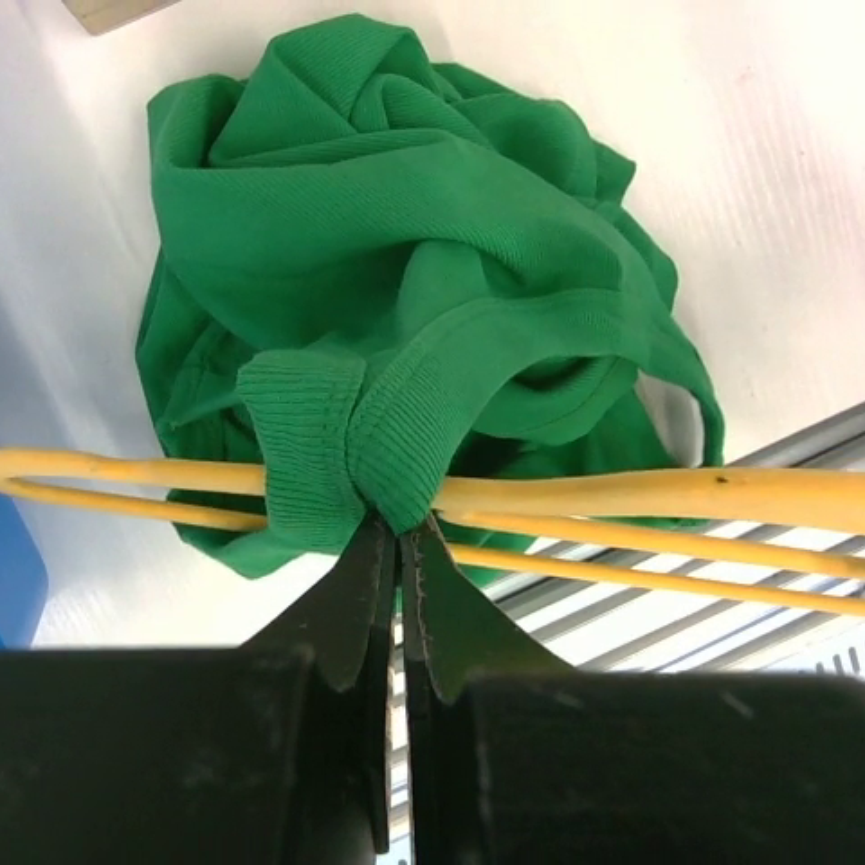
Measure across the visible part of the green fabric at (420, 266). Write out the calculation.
Real size ≈ 20.9 cm
Edge pixels: (140, 335), (628, 215)
Size in the image = √((628 - 140)² + (335 - 215)²) = 503 px
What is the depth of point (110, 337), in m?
0.30
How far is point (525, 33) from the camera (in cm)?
29.8
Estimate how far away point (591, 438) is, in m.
0.31
